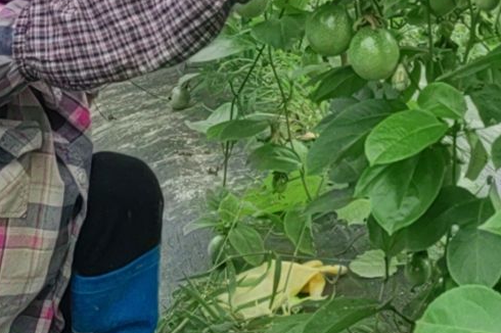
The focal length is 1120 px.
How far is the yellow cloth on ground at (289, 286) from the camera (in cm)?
183.7
